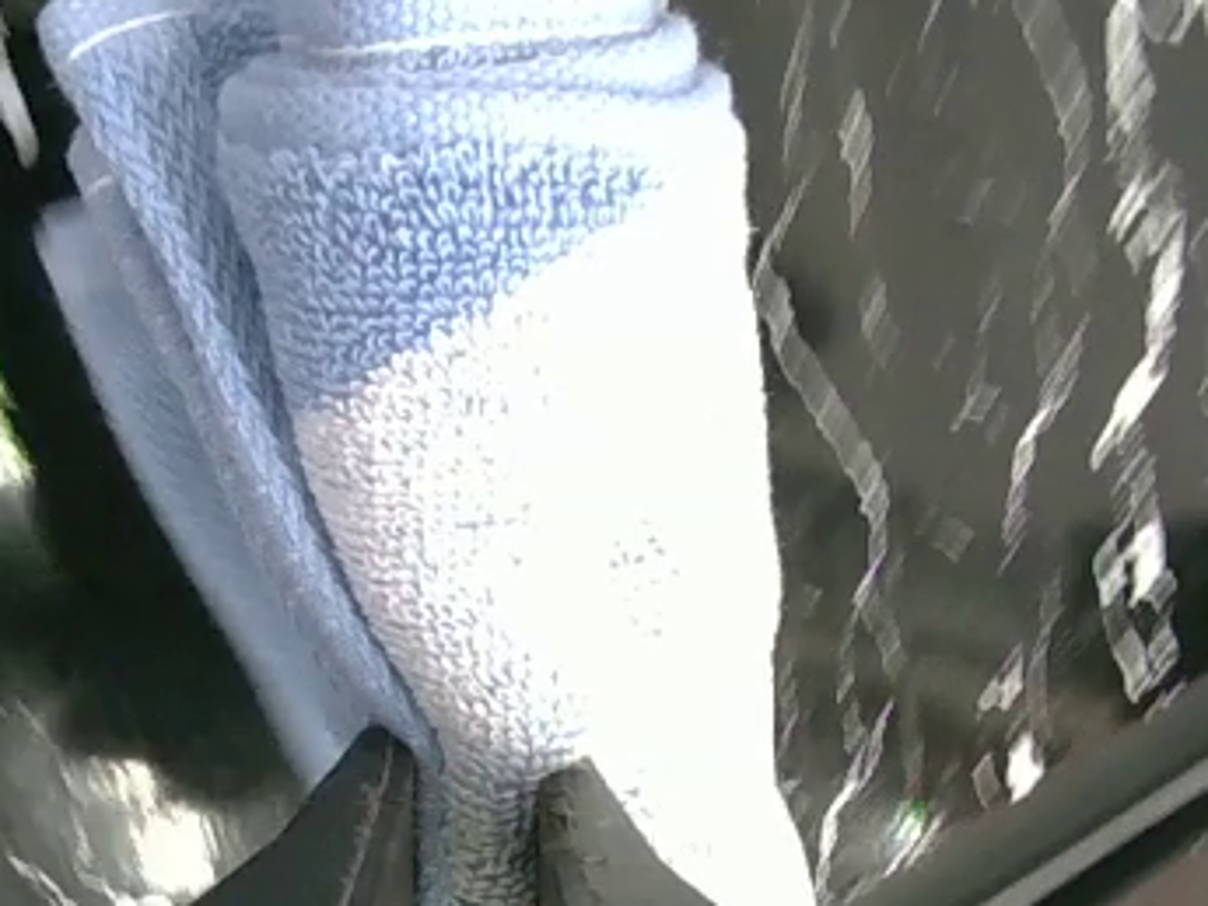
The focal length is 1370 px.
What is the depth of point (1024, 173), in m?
0.263
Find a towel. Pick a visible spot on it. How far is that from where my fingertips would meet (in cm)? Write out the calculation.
Where the fingertips would meet: pixel (481, 767), depth ~ 14.9 cm
Towel: pixel (411, 173), depth ~ 10.9 cm
Forward = object depth - fingertip depth = 10.9 - 14.9 = -4.0 cm
Right of the fingertips ~ -0.5 cm
Down from the fingertips ~ -5.3 cm
Straight-line distance = sqrt(forward**2 + right**2 + down**2) = sqrt((-4.0)**2 + (-0.5)**2 + (-5.3)**2) = 6.7 cm
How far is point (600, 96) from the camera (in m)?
0.111
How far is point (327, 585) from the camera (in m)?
0.130
